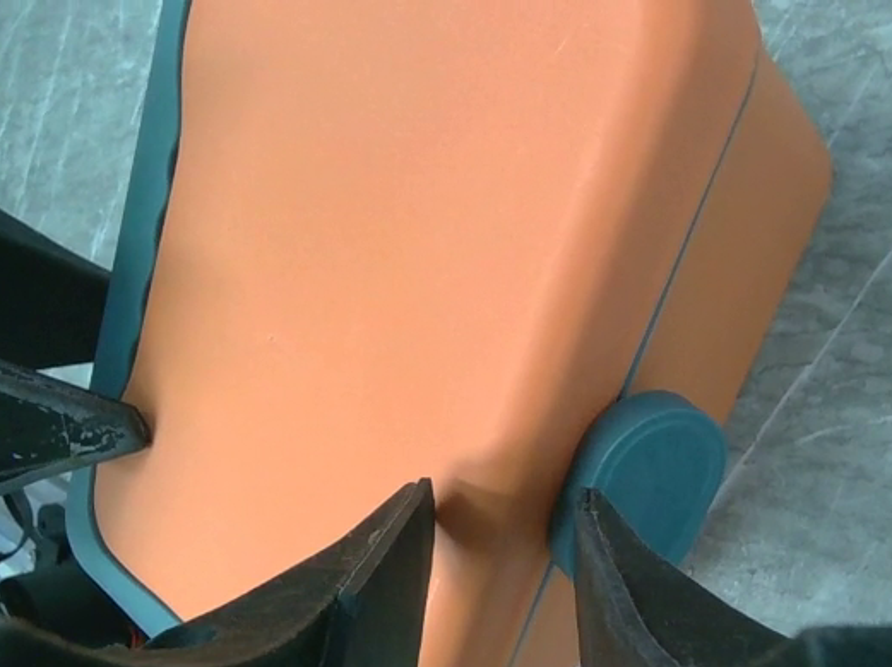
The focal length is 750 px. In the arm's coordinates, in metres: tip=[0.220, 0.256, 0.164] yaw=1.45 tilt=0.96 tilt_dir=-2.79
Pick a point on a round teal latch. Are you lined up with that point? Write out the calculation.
Round teal latch: at (653, 445)
Going straight down, the gripper lands at: (500, 500)
Gap right in the image ≈ 0.022 m
Gap up in the image ≈ 0.010 m
Image right, in the arm's axes = (cos(yaw), sin(yaw)) = (cos(1.45), sin(1.45)) = (0.121, 0.993)
Image up, in the arm's axes = (-sin(yaw), cos(yaw)) = (-0.993, 0.121)
Move = gap right · image right + gap up · image up = 0.022 · (0.121, 0.993) + 0.010 · (-0.993, 0.121) = (-0.007, 0.023) m
Goal = tip + move = (0.220, 0.256) + (-0.007, 0.023) = (0.213, 0.279) m
Length of the move = √((-0.007)² + 0.023²) = 0.024 m
Lined up (within 0.02 m)? 0.024 ≥ 0.02, so no
